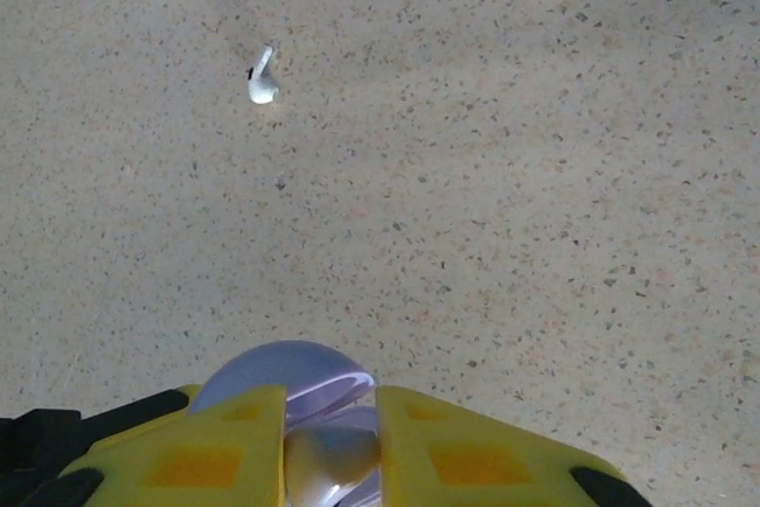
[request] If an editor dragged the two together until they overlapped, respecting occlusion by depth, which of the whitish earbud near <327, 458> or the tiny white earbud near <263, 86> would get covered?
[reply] the tiny white earbud
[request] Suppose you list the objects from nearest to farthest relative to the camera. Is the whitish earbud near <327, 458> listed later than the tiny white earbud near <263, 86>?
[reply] no
